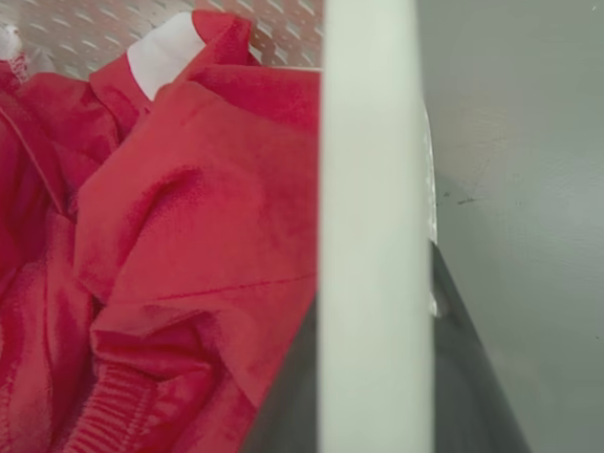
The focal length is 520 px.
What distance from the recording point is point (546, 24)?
0.903 ft

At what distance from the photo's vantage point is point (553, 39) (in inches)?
10.74

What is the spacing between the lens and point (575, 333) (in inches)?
10.22

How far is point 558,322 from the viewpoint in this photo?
0.859 ft

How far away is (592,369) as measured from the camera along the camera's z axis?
0.848 ft

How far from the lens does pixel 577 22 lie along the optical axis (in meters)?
0.271

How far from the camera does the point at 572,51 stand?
269 millimetres

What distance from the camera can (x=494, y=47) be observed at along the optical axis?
11.01 inches

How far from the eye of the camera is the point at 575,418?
10.48 inches
